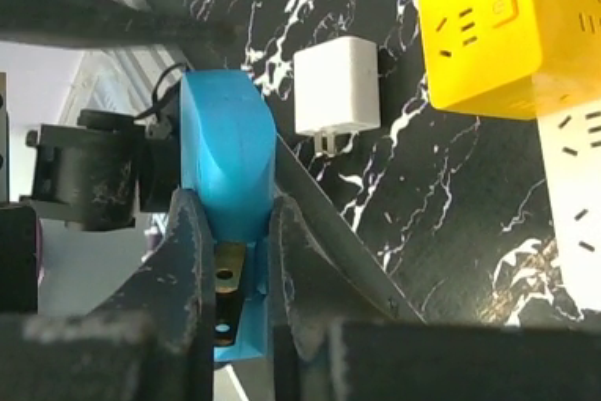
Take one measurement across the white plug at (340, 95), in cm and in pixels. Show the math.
Physical span ≈ 5.6 cm
Endpoints: (295, 98), (378, 93)
Apparent span = √((378 − 295)² + (98 − 93)²) = 83 px
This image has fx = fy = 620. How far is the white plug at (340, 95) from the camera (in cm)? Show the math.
Depth = focal length × physical span ÷ apparent span = 620 × 5.6 ÷ 83 = 41.8 cm
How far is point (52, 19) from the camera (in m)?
0.15
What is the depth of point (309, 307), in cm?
8.0
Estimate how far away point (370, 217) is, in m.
0.40
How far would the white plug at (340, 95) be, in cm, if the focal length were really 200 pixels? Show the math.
Depth = focal length × physical span ÷ apparent span = 200 × 5.6 ÷ 83 = 13.5 cm
